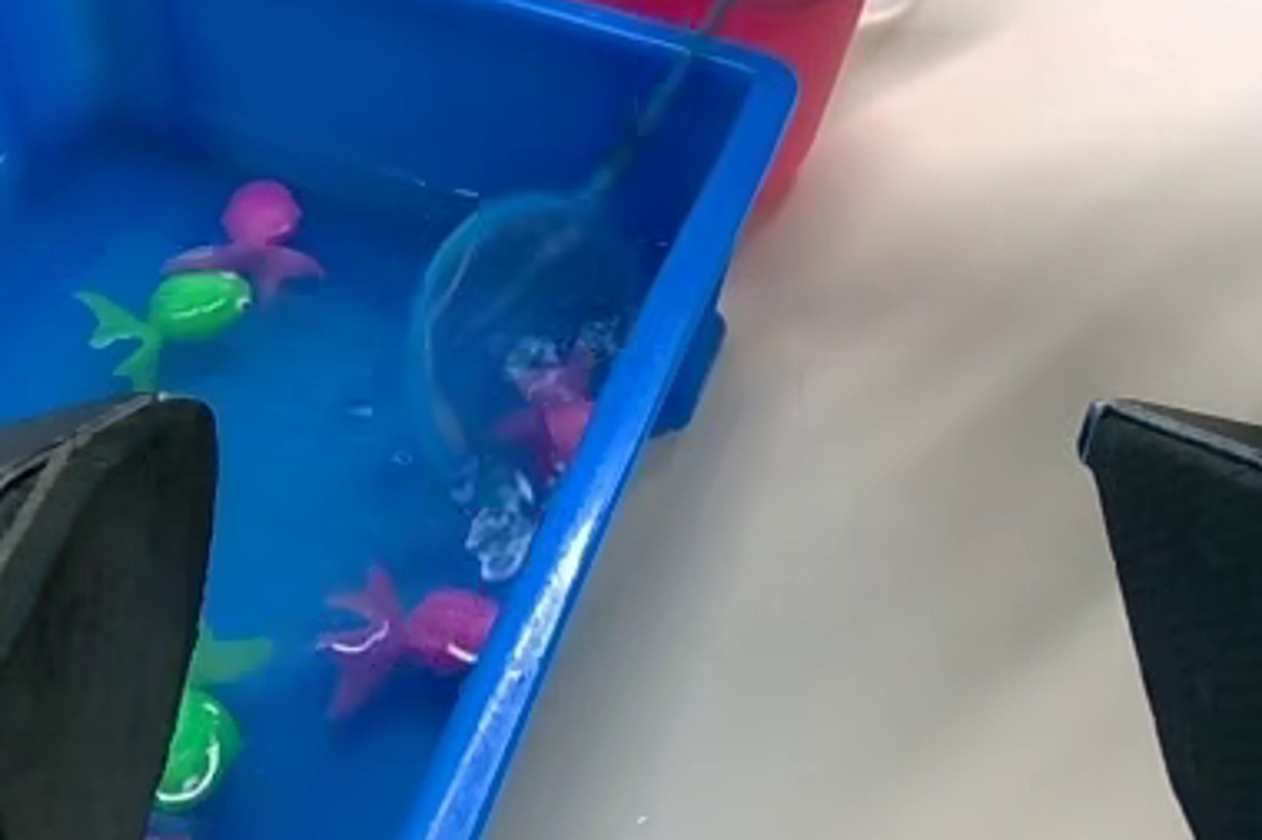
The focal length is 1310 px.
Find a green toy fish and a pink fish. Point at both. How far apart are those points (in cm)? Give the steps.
Green toy fish: at (197, 307), depth ≈ 28.0 cm
Pink fish: at (440, 639), depth ≈ 23.2 cm
Offset across the image ≈ 8.8 cm
Depth offset = 28.0 - 23.2 = 4.8 cm
Distance = √(offset across the image² + depth offset²) = √(8.8² + 4.8²) = 10.0 cm
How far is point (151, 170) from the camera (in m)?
0.317
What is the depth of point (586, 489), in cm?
19.0
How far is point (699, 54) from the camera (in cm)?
25.8
